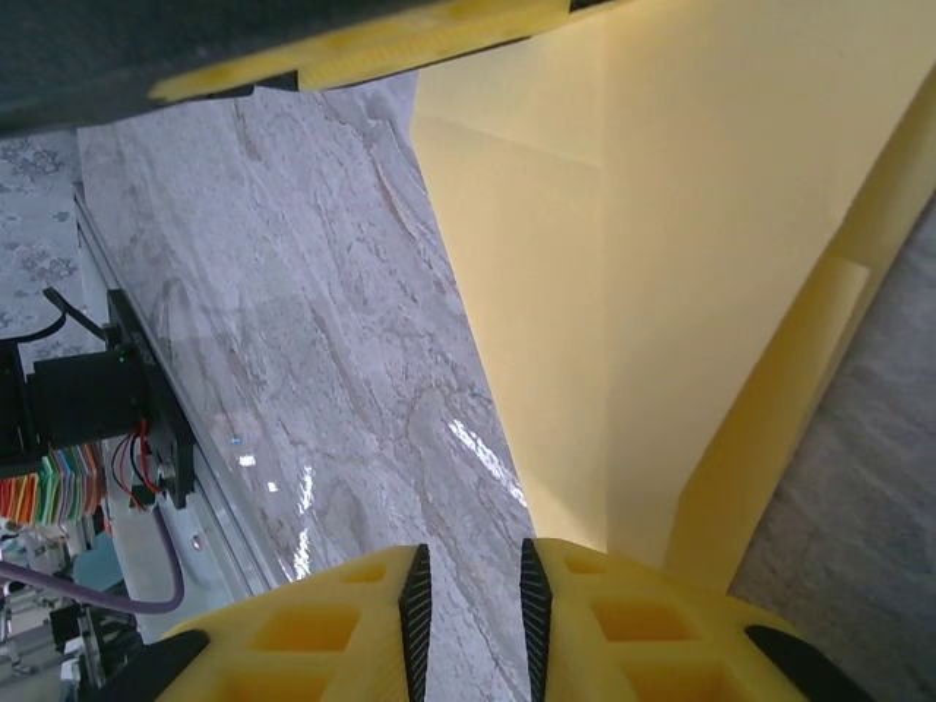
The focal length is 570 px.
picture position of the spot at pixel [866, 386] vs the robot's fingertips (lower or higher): higher
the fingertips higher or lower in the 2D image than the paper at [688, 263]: lower
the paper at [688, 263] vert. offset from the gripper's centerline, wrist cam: up by 1.9 in
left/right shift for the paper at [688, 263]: right by 1.2 in
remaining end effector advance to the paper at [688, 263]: 0.4 in
